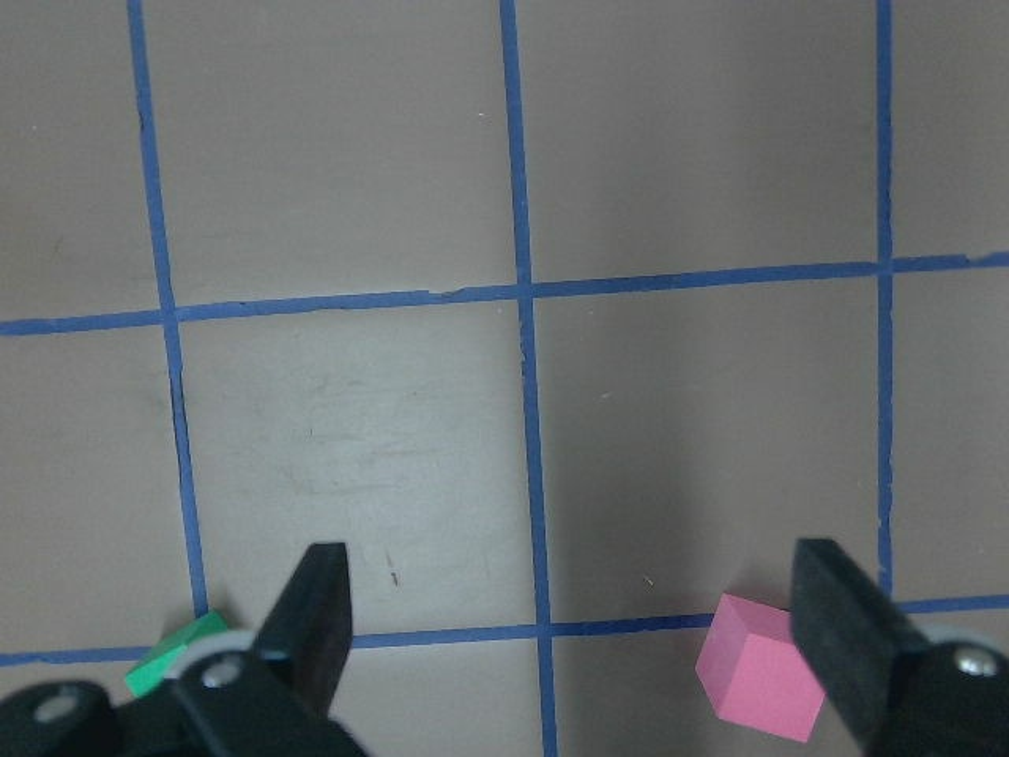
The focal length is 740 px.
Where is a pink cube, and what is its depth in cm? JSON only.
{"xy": [762, 686], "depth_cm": 45.4}
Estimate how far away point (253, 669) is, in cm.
10.1
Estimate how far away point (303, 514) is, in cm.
50.7
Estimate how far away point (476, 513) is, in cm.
50.7
